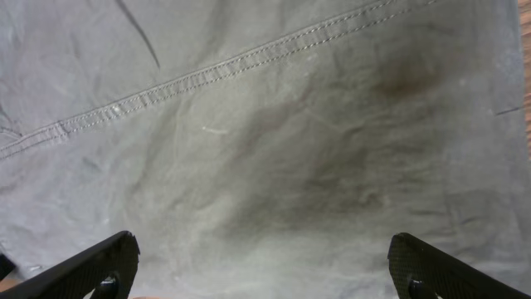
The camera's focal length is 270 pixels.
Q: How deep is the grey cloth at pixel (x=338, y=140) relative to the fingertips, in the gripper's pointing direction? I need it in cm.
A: 8.5
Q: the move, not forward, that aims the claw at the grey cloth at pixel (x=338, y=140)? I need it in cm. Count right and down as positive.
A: [4.7, -0.5]
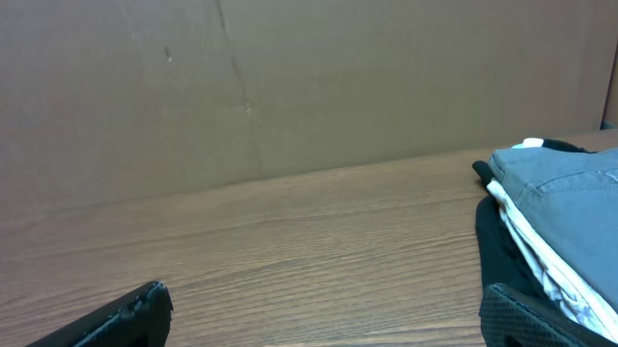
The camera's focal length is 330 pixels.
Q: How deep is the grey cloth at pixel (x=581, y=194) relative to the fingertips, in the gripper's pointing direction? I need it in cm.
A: 21.1
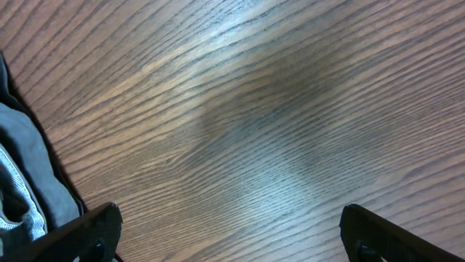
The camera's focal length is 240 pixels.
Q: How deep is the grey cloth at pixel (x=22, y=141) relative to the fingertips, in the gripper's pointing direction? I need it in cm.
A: 11.9
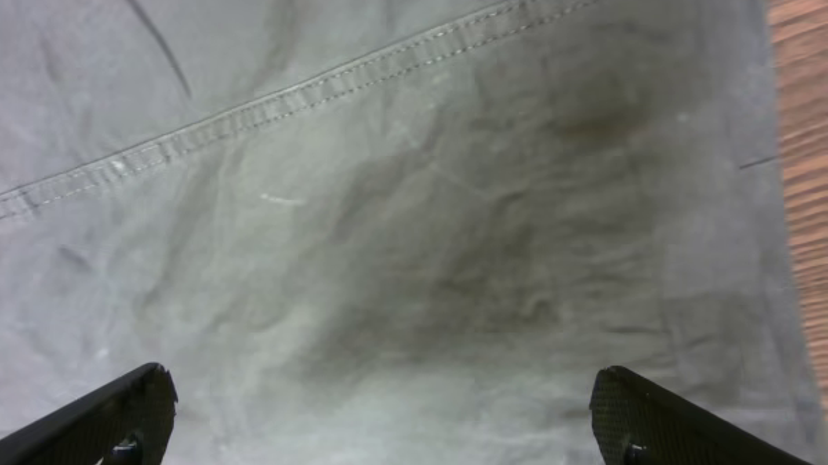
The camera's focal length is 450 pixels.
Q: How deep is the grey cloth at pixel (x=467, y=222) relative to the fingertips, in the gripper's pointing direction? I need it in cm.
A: 8.9
